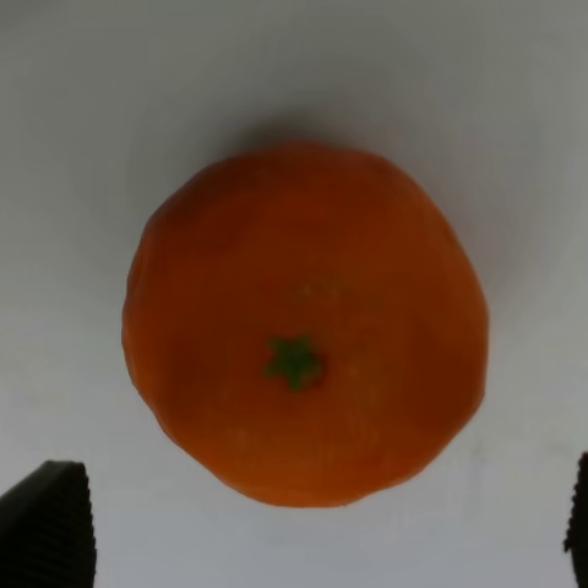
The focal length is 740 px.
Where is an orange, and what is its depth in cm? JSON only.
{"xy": [305, 321], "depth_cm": 12.8}
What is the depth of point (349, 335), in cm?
12.7
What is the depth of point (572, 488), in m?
0.190
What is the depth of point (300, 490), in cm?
13.8
